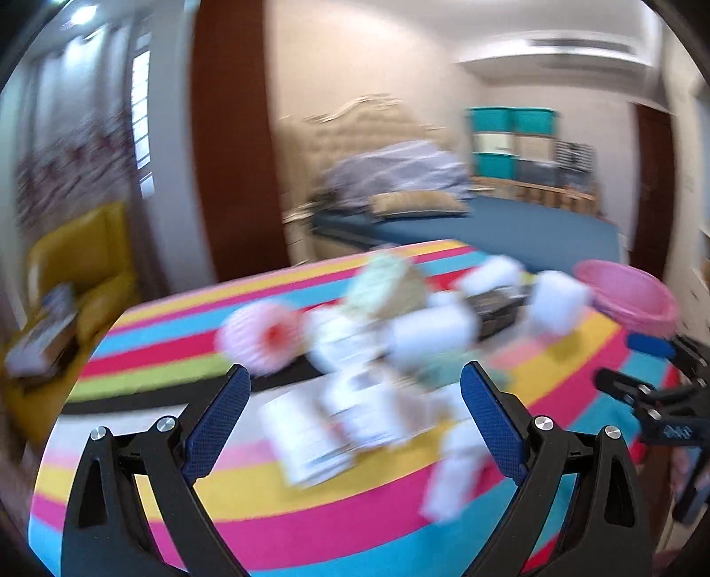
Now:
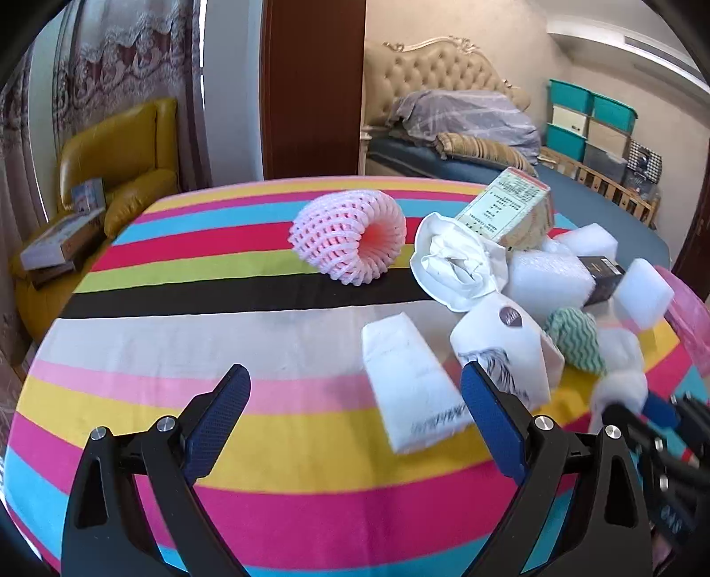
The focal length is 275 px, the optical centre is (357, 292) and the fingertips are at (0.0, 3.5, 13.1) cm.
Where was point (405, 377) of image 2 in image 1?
[292, 435]
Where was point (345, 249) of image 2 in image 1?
[257, 348]
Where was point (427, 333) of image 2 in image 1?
[316, 401]
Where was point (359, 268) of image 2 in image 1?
[272, 360]
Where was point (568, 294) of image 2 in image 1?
[447, 339]
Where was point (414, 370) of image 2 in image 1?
[298, 429]
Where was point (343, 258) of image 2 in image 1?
[257, 355]
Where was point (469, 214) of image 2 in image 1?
[349, 297]
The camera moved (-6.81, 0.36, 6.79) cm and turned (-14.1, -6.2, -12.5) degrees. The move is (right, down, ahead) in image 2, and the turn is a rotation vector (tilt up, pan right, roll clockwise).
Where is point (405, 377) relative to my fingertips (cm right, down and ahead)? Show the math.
Same point in image 1: (292, 435)
Lens distortion: too large to triangulate
Depth by eye ≈ 13.9 cm
Right of the camera ≈ 2.5 cm
Down from the camera ≈ 4.5 cm
From the fingertips = (right, down, depth) - fingertips = (2.5, 4.5, 13.9) - (0.0, 3.5, 13.1) = (2.5, 1.0, 0.8) cm
Between the fingers? maybe
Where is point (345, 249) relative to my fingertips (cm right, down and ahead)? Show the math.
Same point in image 1: (257, 348)
Lens distortion: too large to triangulate
Depth by eye ≈ 19.6 cm
Right of the camera = (x - centre x) * depth / focal length = (345 - 357) * 19.6 / 275 = -0.9 cm
Down from the camera = (y - centre y) * depth / focal length = (249 - 292) * 19.6 / 275 = -3.1 cm
From the fingertips = (right, down, depth) - fingertips = (-0.9, -3.1, 19.6) - (0.0, 3.5, 13.1) = (-0.9, -6.6, 6.5) cm
Between the fingers? no
